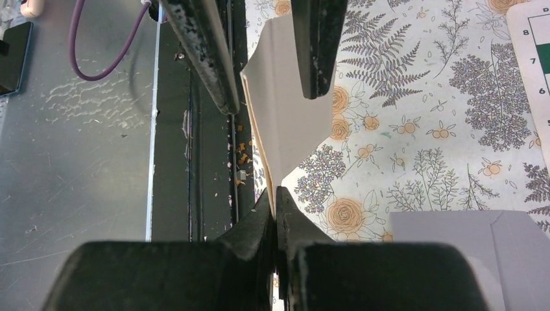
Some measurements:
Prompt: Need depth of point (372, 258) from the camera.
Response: 3.2 centimetres

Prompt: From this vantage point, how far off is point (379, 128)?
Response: 33.8 centimetres

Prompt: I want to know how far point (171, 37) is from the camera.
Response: 46.3 centimetres

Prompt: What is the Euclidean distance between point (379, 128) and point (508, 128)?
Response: 13.2 centimetres

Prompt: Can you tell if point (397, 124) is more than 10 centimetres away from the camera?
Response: yes

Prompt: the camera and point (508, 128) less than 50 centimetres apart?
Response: yes

